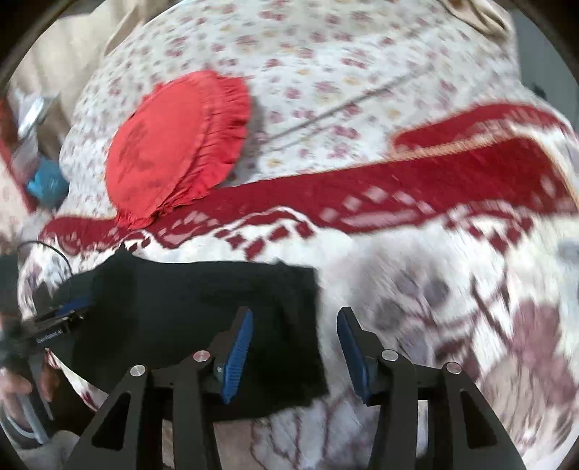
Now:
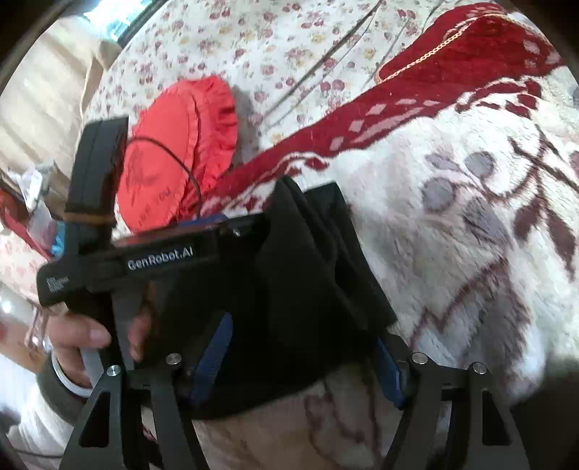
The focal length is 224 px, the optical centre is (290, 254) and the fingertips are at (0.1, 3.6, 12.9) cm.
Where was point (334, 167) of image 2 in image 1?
[318, 241]
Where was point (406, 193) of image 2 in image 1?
[365, 304]
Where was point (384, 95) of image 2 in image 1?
[389, 178]
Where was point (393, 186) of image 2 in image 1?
[359, 292]
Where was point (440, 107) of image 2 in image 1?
[431, 218]
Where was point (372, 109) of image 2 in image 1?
[372, 190]
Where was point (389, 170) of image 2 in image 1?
[361, 274]
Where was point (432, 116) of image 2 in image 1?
[420, 227]
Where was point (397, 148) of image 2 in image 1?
[375, 255]
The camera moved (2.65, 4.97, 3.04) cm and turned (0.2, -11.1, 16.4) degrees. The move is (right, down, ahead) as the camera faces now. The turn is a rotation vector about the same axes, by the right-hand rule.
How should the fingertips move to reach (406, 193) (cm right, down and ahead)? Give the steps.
Match in image 1: (365, 304)
Lens distortion: too large to triangulate
Depth by eye ≈ 11.3 cm
Right of the camera ≈ 6.7 cm
Down from the camera ≈ -3.5 cm
From the fingertips = (right, down, depth) - fingertips = (6.7, -3.5, 11.3) - (0.1, 3.6, 12.9) = (6.6, -7.1, -1.6) cm
Between the fingers? no
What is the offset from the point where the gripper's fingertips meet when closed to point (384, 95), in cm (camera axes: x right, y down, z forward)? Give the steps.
Match in image 1: (389, 178)
Lens distortion: too large to triangulate
Depth by eye ≈ 15.6 cm
Right of the camera ≈ 8.7 cm
Down from the camera ≈ -14.8 cm
From the fingertips = (right, down, depth) - fingertips = (8.7, -14.8, 15.6) - (0.1, 3.6, 12.9) = (8.6, -18.4, 2.7) cm
Between the fingers? no
